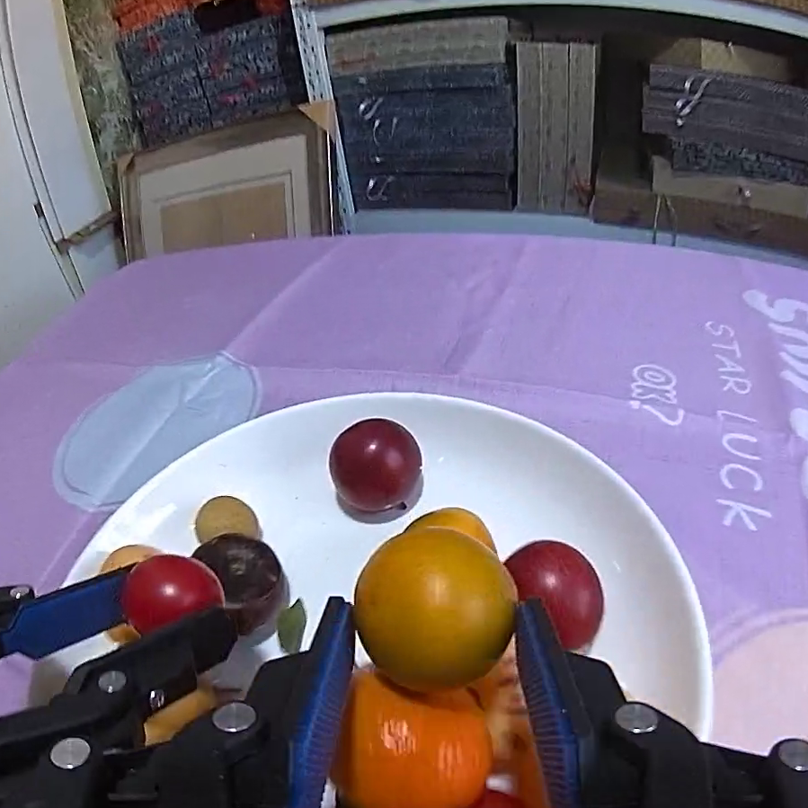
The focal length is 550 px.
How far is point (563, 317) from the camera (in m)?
0.371
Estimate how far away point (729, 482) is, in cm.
25.2
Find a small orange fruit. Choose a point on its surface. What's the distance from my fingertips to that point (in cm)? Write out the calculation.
Where the fingertips would meet: at (437, 628), depth ≈ 12.9 cm
Small orange fruit: at (433, 609), depth ≈ 11.0 cm
Ahead = object depth - fingertip depth = 11.0 - 12.9 = -1.9 cm
Right of the fingertips ≈ -0.1 cm
Down from the fingertips ≈ -0.9 cm
Total distance = √(ahead² + right² + down²) = √((-1.9)² + (-0.1)² + (-0.9)²) = 2.1 cm
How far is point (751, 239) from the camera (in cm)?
92.9
